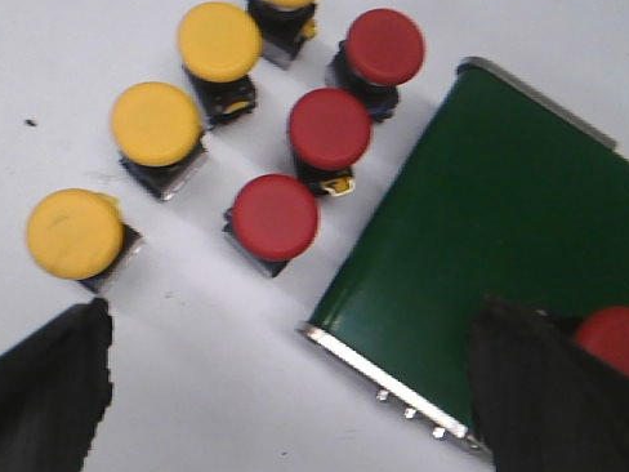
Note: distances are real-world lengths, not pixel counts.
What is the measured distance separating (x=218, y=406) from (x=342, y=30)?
224 mm

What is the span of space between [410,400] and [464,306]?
0.157ft

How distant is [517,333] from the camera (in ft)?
0.344

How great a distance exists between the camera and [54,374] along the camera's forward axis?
0.308 feet

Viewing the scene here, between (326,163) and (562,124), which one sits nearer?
(326,163)

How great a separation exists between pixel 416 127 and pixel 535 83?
0.081 metres

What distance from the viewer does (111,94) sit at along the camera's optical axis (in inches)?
13.61

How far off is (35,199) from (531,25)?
1.013 feet

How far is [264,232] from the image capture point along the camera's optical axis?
0.270 meters

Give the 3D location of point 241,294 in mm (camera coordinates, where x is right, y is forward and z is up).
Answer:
(-39, 340, -31)

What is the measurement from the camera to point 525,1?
0.393 meters

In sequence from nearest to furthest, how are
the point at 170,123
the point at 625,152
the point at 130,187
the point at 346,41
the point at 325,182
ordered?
the point at 170,123
the point at 346,41
the point at 325,182
the point at 130,187
the point at 625,152

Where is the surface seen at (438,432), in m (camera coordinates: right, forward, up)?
(0.054, 0.284, -0.085)

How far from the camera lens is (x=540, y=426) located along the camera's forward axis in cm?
9.6

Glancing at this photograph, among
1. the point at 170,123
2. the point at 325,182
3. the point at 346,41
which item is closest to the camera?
the point at 170,123

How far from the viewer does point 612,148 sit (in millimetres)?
308

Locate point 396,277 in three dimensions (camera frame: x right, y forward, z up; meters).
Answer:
(0.036, 0.283, -0.018)

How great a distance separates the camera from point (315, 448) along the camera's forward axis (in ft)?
1.099

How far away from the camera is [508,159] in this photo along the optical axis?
0.982ft

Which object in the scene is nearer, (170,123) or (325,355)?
(170,123)

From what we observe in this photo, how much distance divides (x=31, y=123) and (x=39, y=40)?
0.048 meters

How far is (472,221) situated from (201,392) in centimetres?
16.1

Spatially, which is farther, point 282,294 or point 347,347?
point 282,294
